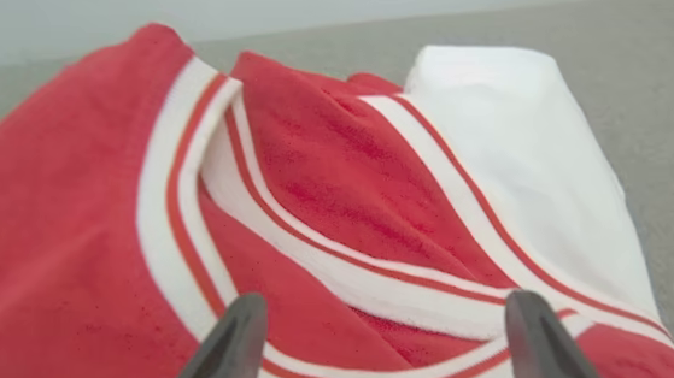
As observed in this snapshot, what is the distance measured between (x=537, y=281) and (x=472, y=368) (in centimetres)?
5.2

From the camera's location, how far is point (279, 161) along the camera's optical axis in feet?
0.690

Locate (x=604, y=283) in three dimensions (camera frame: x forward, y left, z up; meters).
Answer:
(0.206, -0.098, -0.034)

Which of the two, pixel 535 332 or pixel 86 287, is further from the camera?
pixel 86 287

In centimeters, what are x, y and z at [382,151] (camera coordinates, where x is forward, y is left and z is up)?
(21.1, -1.6, 1.3)

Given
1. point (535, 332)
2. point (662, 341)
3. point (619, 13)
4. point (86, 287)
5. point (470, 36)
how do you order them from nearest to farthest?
1. point (535, 332)
2. point (86, 287)
3. point (662, 341)
4. point (470, 36)
5. point (619, 13)

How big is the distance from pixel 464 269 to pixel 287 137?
0.252ft

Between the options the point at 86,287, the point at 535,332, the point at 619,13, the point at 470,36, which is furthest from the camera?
the point at 619,13

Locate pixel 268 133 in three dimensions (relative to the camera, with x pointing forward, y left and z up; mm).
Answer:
(213, 23, 19)

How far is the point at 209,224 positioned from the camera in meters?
0.168

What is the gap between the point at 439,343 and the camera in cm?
17.4

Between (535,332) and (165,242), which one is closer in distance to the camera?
(535,332)

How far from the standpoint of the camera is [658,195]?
0.280m

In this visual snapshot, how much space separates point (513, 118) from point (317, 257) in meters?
0.097

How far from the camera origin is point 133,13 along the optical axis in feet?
1.761

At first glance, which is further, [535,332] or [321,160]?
[321,160]

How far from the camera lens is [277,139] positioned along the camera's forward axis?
0.212 metres

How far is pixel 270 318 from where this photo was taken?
0.522 ft

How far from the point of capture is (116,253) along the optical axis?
5.78 inches

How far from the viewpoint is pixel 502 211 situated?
21.2 centimetres

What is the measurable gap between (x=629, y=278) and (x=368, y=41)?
0.795ft

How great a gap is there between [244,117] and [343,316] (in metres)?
0.077

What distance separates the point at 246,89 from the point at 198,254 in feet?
0.276
